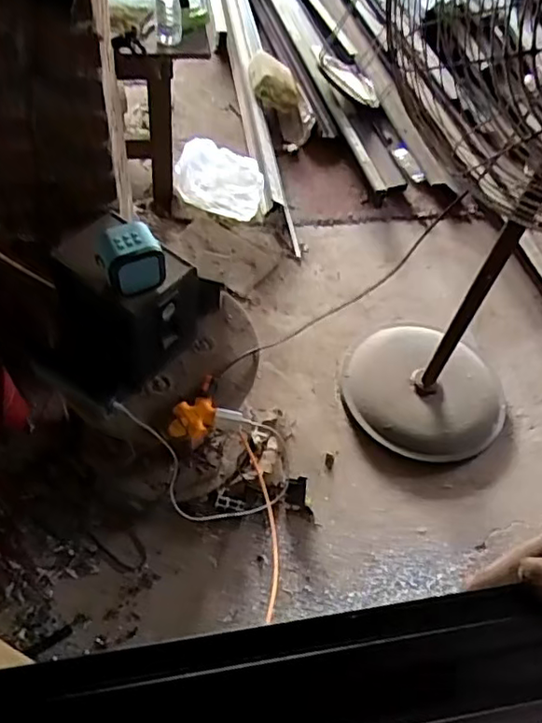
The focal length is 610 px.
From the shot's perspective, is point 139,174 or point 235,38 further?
point 235,38

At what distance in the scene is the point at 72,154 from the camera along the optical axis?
1.086 metres

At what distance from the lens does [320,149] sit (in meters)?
2.088

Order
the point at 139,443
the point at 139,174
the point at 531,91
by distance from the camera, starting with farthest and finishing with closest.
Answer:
1. the point at 139,174
2. the point at 139,443
3. the point at 531,91

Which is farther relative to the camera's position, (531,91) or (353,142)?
(353,142)

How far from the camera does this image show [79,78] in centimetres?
96.0

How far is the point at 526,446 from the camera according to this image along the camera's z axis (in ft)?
5.001

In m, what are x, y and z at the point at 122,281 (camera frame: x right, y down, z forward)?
(-0.220, -0.118, 0.902)

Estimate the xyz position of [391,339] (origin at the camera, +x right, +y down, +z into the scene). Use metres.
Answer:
(0.315, -0.057, 1.599)

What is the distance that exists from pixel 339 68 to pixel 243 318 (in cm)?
148.1

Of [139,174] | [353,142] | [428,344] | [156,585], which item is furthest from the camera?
[353,142]

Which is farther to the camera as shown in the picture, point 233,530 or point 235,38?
point 235,38

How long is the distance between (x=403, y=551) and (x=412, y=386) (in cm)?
41.0

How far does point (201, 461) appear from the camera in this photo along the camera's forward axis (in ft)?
4.495

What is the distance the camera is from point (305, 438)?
4.818ft

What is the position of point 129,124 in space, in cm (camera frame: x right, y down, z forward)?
(-51.2, -85.3, 220.6)

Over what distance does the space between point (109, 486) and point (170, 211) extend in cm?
91.8

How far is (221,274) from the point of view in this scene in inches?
47.13

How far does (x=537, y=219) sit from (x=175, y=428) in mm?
710

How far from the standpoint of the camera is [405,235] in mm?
1927

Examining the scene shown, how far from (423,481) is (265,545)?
40.7 centimetres

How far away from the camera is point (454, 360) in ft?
5.158

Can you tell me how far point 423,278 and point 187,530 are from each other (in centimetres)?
101.7
